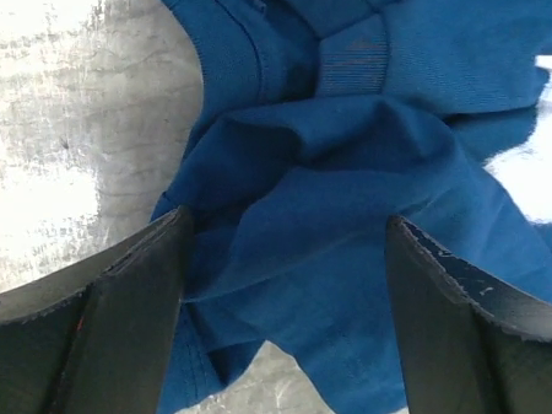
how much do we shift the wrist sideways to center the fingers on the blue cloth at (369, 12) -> 2.6 centimeters right, approximately.
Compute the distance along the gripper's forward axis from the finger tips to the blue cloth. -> The blue cloth is 6.1 centimeters ahead.
